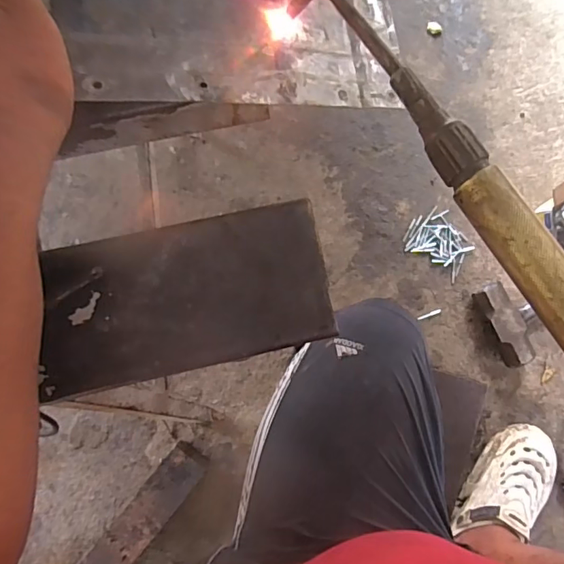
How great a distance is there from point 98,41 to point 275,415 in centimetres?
37.5

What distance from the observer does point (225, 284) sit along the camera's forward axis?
323 millimetres

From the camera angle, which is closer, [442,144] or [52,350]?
[442,144]

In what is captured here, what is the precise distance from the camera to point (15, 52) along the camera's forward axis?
0.259 m

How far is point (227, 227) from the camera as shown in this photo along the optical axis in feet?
1.077

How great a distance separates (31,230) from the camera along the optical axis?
28.1cm

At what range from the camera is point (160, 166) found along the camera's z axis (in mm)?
867

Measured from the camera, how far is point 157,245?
0.332 m

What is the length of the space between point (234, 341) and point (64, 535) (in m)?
0.699

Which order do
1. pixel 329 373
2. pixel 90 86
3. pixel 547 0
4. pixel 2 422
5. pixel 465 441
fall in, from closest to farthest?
pixel 2 422, pixel 90 86, pixel 329 373, pixel 465 441, pixel 547 0

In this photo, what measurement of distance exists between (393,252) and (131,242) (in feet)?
1.898

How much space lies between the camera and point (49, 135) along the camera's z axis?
276mm

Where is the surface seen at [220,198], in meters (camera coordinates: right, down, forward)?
(-0.102, -0.146, 0.857)

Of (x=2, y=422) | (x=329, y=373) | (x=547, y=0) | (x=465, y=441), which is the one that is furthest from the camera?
(x=547, y=0)

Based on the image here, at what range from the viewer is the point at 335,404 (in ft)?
1.573

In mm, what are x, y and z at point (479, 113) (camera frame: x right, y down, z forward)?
(363, -306, 828)

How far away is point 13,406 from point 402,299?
0.655 metres

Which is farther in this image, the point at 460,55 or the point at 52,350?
the point at 460,55

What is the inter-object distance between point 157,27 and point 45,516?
0.790m

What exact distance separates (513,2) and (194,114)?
78.4 centimetres

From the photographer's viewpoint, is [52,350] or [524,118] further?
[524,118]

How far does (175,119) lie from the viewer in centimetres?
35.7

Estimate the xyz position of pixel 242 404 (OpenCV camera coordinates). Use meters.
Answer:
(-0.063, 0.212, 0.828)
